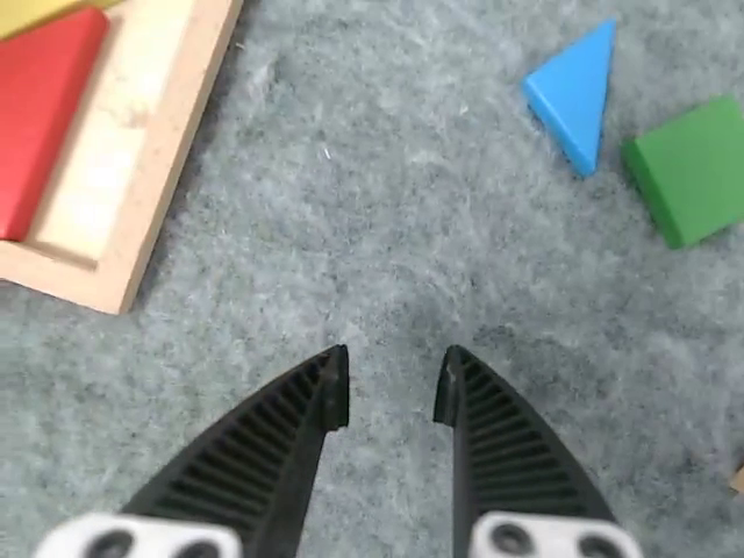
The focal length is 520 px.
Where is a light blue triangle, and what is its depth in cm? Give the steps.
Pixel: (574, 94)
Opposite edges: (522, 87), (605, 98)
Size in pixels = sqrt((605 - 522)**2 + (98 - 87)**2) = 84 px
Real size ~ 2.4 cm
Distance from the camera = focal length * real size / size in pixels = 520 * 2.4 / 84 = 14.9 cm
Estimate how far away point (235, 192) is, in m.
0.16
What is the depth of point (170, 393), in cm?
15.5
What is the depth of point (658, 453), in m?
0.17
